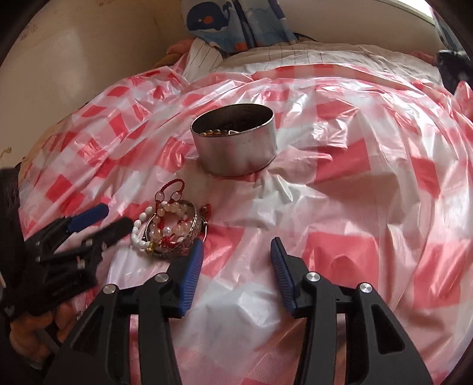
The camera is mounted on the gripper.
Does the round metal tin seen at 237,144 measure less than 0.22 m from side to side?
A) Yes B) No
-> A
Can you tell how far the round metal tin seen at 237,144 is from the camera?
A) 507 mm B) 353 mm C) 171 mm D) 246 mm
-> C
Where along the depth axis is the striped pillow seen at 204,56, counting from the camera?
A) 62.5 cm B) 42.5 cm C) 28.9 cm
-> A
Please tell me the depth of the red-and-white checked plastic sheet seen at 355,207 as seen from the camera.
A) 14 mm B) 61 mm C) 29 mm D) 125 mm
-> D
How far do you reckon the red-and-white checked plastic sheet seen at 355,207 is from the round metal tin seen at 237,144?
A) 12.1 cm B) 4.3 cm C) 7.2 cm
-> A
